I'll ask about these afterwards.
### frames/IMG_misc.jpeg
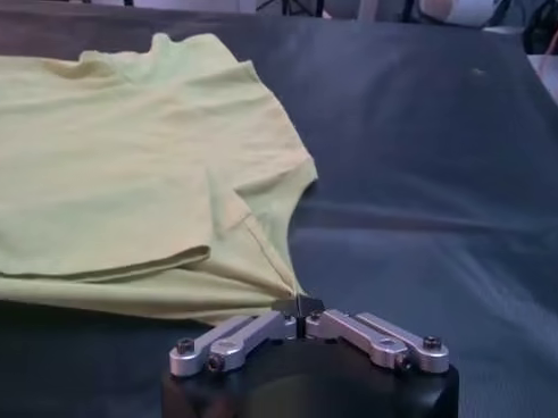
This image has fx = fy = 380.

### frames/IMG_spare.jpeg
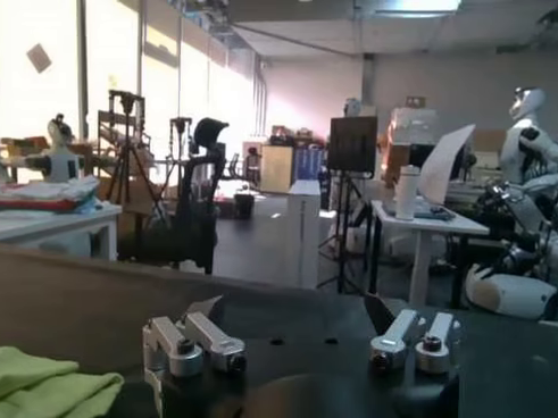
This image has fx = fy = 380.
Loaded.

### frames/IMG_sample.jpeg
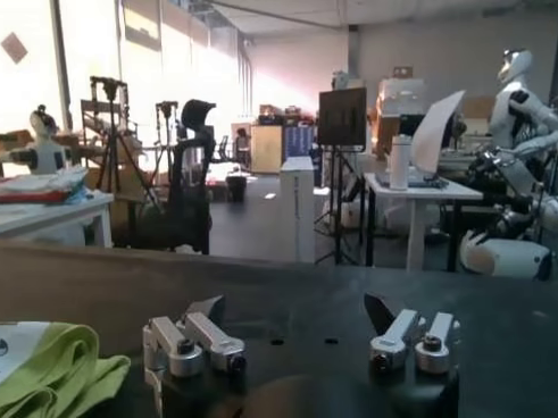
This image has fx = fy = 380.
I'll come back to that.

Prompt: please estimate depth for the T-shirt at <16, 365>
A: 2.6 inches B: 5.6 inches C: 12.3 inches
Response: C

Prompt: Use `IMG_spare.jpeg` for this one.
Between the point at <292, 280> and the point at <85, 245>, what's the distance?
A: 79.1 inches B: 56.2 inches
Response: A

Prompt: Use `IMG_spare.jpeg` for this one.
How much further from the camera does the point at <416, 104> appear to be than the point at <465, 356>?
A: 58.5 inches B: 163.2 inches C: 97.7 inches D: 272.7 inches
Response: D

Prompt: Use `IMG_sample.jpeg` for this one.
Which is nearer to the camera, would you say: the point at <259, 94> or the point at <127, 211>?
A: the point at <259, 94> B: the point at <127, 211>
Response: B

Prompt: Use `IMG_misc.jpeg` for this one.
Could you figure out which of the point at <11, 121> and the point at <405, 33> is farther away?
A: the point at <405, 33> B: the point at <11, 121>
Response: A

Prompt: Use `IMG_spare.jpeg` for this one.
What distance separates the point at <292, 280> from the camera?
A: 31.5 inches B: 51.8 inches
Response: B

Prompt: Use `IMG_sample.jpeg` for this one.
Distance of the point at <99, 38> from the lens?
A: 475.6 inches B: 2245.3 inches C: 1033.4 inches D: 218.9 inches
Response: D

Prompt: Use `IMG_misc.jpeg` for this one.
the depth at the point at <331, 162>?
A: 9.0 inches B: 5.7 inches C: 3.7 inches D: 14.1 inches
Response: D

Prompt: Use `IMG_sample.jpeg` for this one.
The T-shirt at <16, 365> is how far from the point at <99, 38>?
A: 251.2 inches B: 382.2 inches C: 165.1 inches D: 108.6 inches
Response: A

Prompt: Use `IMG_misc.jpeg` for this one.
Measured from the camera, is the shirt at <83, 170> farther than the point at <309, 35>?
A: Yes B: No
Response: B

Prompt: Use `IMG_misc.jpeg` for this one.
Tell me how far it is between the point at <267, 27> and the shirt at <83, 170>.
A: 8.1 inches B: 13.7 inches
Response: B

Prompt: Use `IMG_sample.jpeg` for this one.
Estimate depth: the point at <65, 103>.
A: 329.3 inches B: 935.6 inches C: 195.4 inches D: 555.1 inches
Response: C

